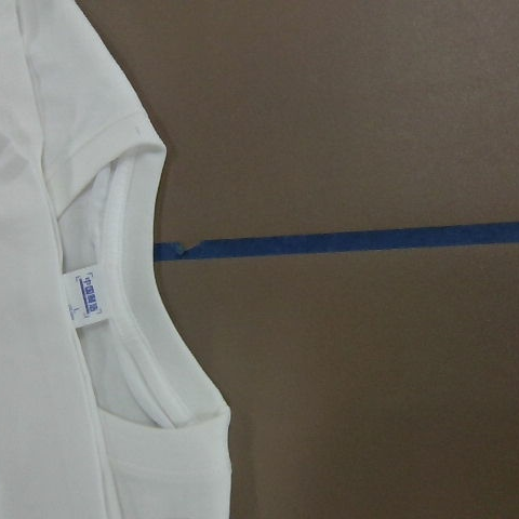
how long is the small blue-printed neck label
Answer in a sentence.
It's about 1.2 inches long.

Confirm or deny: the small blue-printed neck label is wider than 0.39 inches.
Yes.

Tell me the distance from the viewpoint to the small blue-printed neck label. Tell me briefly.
Somewhere near 10.7 inches.

